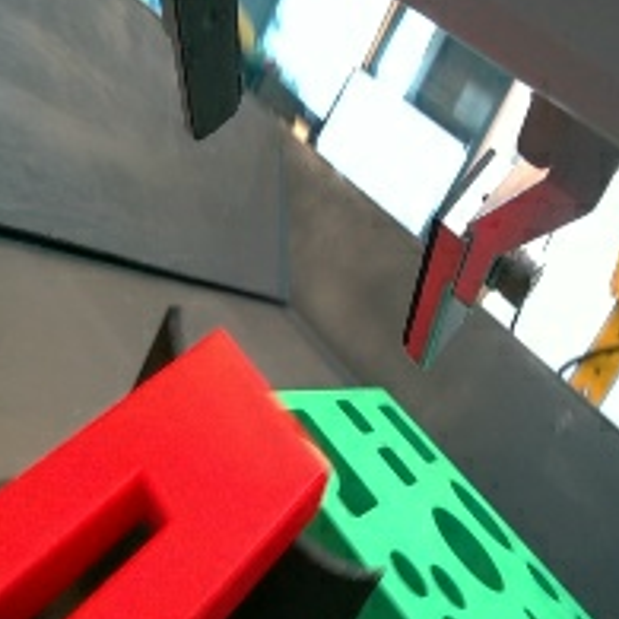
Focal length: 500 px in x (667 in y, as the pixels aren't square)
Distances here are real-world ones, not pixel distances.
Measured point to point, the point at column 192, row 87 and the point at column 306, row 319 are 51 cm apart.
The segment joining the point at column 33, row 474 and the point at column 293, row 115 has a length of 89 cm.
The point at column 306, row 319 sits 66 cm from the camera.
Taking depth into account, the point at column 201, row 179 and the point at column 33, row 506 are 41 cm apart.
